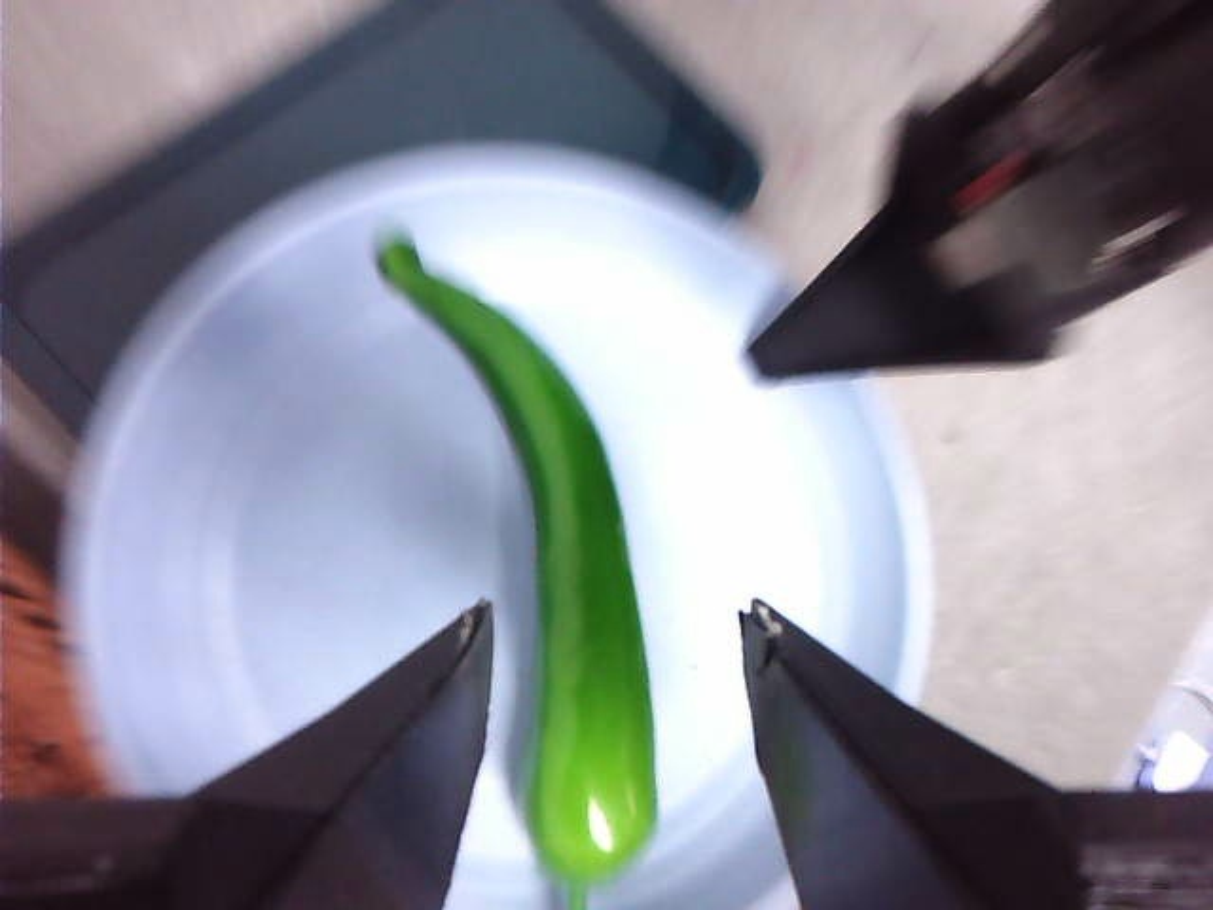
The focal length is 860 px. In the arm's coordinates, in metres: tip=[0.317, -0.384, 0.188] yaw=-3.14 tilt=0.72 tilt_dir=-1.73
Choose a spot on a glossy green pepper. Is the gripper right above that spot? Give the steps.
Glossy green pepper: pixel (592, 795)
Where the gripper would land: (569, 690)
Offset right in the picture ≈ 0.006 m
Offset up in the picture ≈ -0.026 m
Picture right, in the arm's axes = (cos(yaw), sin(yaw)) = (cos(-3.14), sin(-3.14)) = (-1.000, -0.002)
Picture up, in the arm's axes = (-sin(yaw), cos(yaw)) = (0.002, -1.000)
Move = offset right * picture right + offset up * picture up = 0.006 * (-1.000, -0.002) + (-0.026) * (0.002, -1.000) = (-0.006, 0.026) m
Target = tip + move = (0.317, -0.384) + (-0.006, 0.026) = (0.311, -0.358) m
Length of the move = sqrt((-0.006)^2 + 0.026^2) = 0.027 m
Lined up (within 0.02 m)? 0.027 >= 0.02, so no
